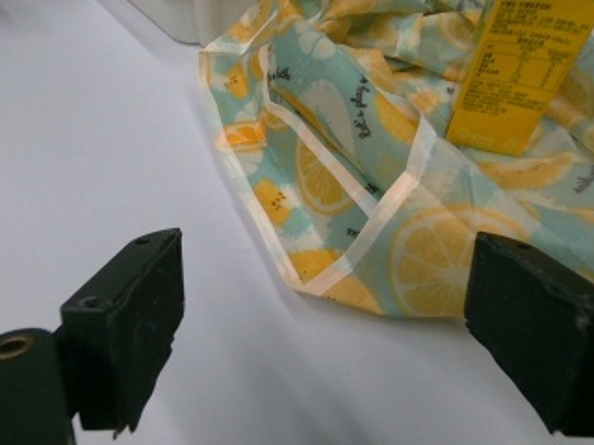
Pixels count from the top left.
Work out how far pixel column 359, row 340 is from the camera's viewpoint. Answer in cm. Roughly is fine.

Close to 16cm.

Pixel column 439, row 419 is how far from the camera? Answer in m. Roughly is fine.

Depth: 0.14m.

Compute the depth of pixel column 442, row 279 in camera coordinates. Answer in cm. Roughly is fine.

About 14cm from the camera.

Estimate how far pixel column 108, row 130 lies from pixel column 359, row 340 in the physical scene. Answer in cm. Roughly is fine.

About 19cm apart.

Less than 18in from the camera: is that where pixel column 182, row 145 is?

yes

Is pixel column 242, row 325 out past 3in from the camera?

yes

